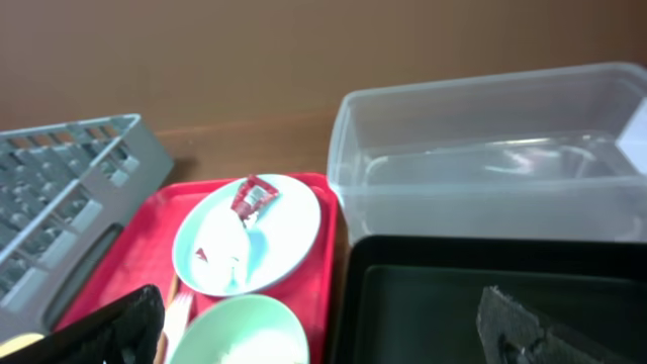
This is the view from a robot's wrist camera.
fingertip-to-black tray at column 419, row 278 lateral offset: 0.097 m right
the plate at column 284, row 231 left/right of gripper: left
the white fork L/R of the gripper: left
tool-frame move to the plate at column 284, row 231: 0.046 m left / 0.152 m down / 0.269 m forward
